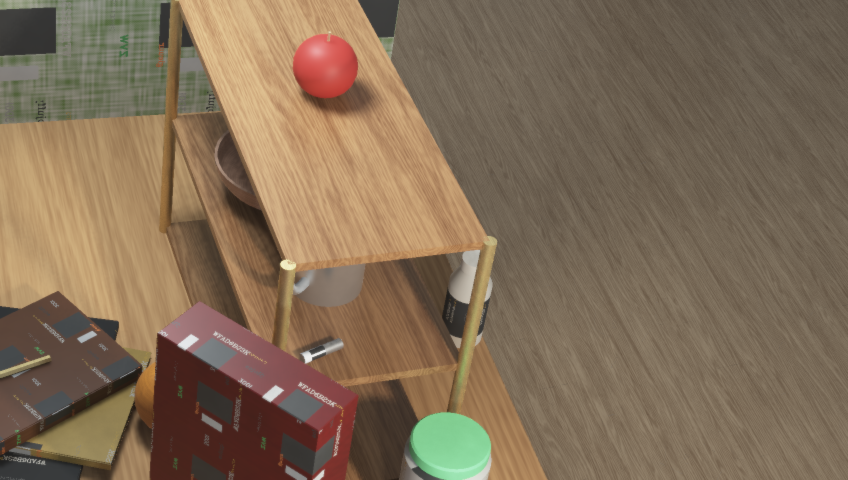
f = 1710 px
How far does the battery at pixel column 321, row 350 lie from the point of view of this shot? In metres, please. -> 1.61
For my depth test, please say which of the spot at column 459, row 329 and the spot at column 667, row 177 is the farther object. -> spot at column 667, row 177
distance the battery at pixel column 321, row 350 and the spot at column 292, row 110
In metres, please. -> 0.23
